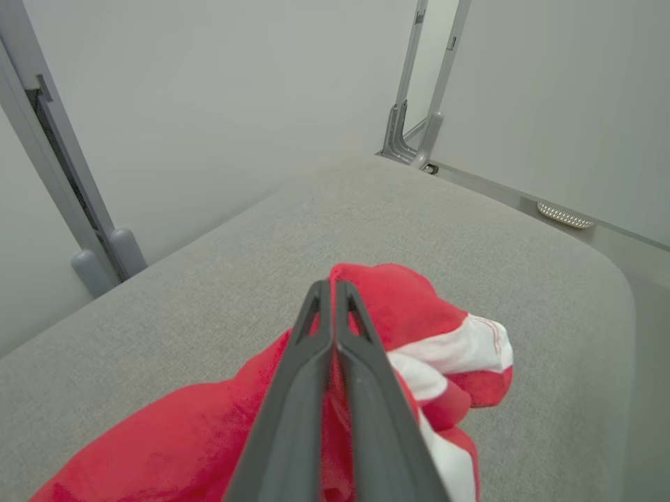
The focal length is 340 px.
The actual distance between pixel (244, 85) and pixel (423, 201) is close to 41.7 centimeters.
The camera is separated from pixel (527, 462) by 26.9 centimeters.
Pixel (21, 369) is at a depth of 29.4 centimeters.
